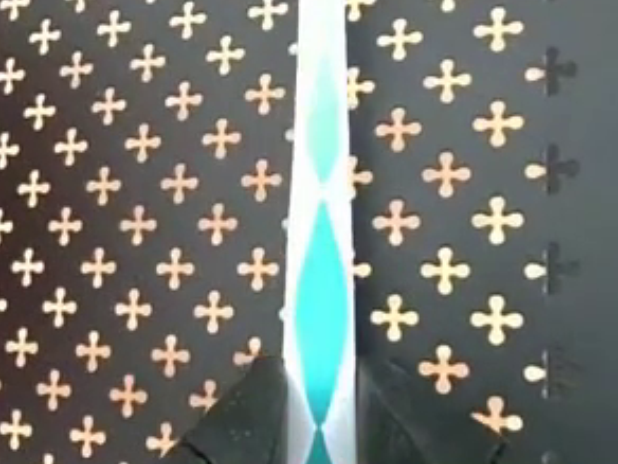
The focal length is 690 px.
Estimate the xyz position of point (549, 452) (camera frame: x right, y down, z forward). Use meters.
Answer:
(0.038, 0.035, 0.109)

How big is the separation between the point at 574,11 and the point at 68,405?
0.12 m

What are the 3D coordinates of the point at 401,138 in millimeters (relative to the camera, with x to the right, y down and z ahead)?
(16, -16, 122)

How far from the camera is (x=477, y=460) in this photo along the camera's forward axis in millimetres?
69

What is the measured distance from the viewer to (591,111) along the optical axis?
4.57 inches

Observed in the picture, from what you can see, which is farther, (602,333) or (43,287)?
(43,287)

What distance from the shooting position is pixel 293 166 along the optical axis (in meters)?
0.13

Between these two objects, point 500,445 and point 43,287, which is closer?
point 500,445

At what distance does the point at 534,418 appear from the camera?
111 millimetres

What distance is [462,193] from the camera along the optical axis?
0.12m

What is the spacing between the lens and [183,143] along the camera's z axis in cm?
13.1

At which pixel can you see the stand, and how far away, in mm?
[98,200], 133 mm

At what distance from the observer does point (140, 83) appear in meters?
0.14

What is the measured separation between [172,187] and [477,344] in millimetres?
62

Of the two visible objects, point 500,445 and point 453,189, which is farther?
point 453,189

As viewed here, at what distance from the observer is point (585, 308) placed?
112 millimetres

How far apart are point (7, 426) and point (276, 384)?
0.230 feet
